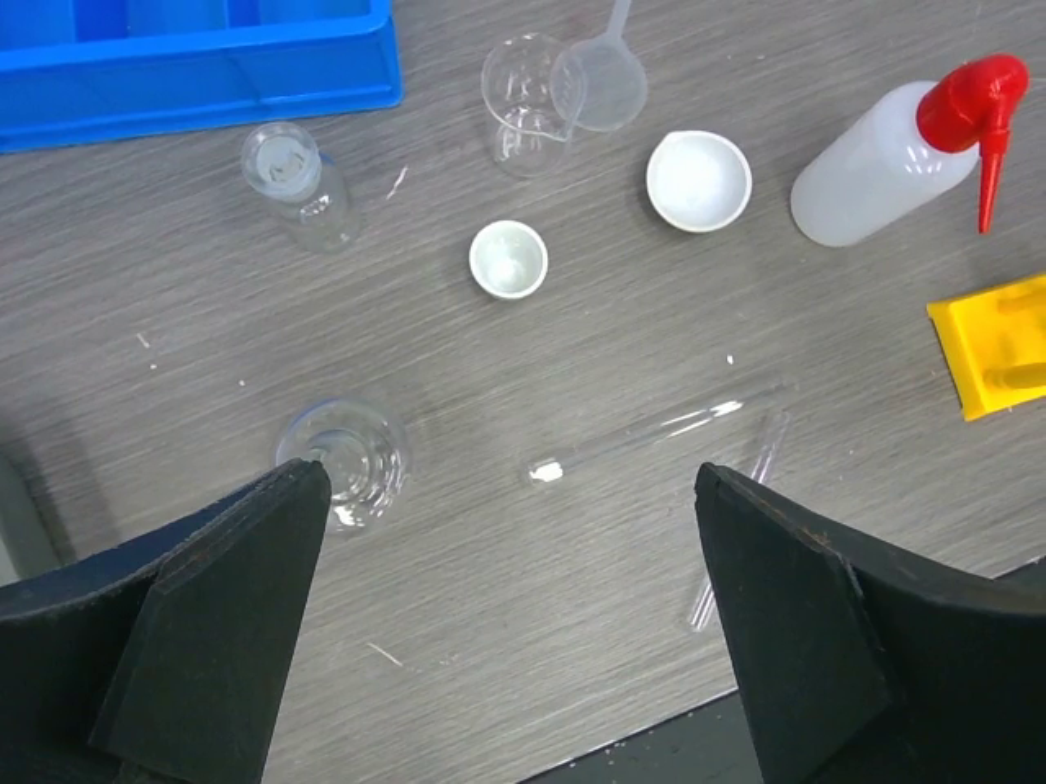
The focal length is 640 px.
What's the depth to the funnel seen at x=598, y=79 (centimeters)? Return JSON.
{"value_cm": 42}

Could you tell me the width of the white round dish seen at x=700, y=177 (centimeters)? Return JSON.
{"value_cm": 7}

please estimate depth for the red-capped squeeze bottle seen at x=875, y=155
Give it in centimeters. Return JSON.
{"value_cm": 32}

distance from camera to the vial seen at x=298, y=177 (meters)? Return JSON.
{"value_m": 0.32}

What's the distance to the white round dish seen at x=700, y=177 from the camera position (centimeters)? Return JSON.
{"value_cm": 40}

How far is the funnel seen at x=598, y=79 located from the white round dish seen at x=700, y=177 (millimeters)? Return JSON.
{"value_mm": 95}

